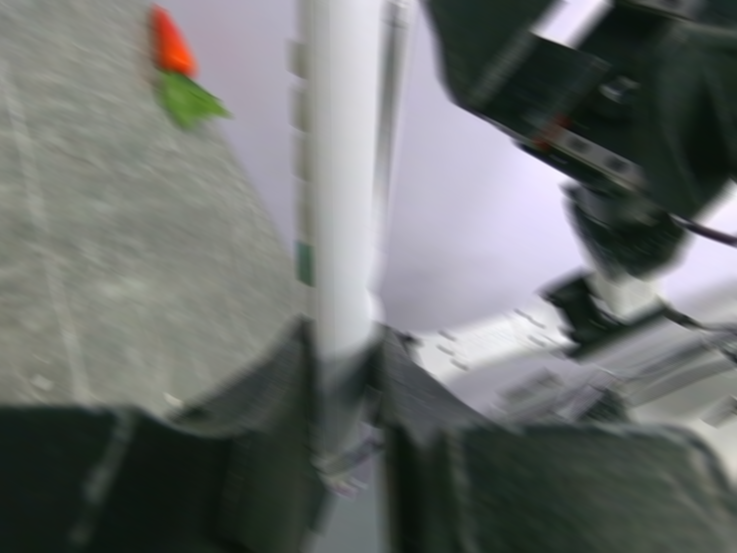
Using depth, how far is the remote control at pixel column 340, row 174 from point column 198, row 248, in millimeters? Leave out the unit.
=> 446
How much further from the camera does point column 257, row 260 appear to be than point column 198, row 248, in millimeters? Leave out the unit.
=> 129
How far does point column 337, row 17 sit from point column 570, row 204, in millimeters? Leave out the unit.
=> 320
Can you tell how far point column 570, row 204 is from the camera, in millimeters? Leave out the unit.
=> 358
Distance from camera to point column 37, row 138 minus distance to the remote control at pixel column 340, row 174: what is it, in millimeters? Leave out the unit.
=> 259
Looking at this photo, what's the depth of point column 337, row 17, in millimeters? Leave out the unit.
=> 87
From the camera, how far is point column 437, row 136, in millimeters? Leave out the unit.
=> 734
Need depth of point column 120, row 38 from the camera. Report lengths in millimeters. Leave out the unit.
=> 567
